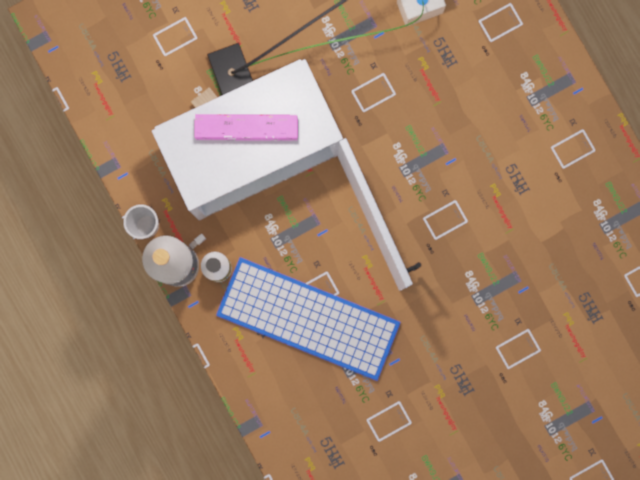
Prompt: How far is the cup @ [141, 222] from where the picture was taken?
Response: It's about 2.86 m away.

Prompt: What is the distance between the camera and the bottle @ [170, 261]?
Response: Somewhere near 2.57 m.

Prompt: i need the depth for the keyboard @ [308, 318]
Response: I'd estimate 2.83 m.

